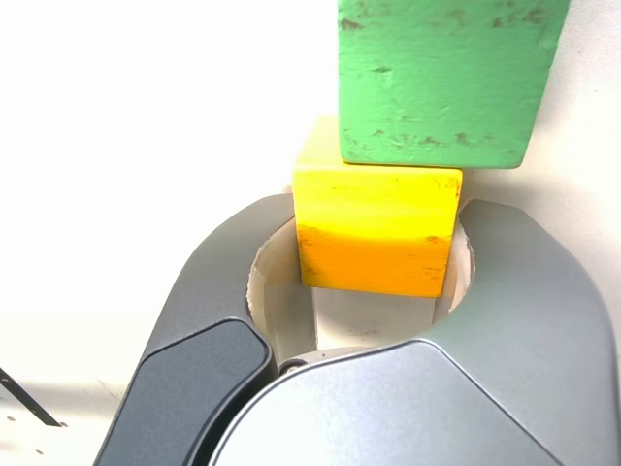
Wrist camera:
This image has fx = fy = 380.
Please identify which of the green cube located at [441, 83] and the spot at [302, 102] is nearest the camera.
The green cube located at [441, 83].
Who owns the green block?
The photo doesn't show who owns the green block, so I can't tell.
At what distance from the camera does the spot at [583, 306] appear?
Approximately 6.7 cm.
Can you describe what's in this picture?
A grey gripper reaches in from the bottom of the view, with a yellow-orange block between its fingers. A scuffed green block sits just above it in the picture, partly cut off by the top edge. The background is a pale surface that is very brightly lit on the left.
is the yellow cube located at [374, 233] more distant from the lens than the spot at [81, 366]
(yes/no)
No.
Pick the nearer of the spot at [527, 93] and the spot at [563, 223].
The spot at [527, 93].
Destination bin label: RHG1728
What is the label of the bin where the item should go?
The destination bin label is RHG1728.
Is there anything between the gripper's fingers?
Yes, a yellow-orange block is between the fingers.
